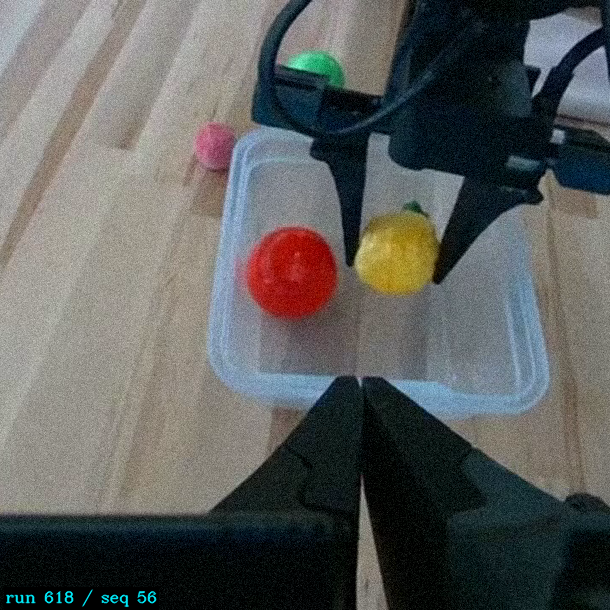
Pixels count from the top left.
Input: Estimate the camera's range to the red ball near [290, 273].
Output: 32.7 centimetres.
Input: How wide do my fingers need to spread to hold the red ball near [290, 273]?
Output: 5.6 centimetres.
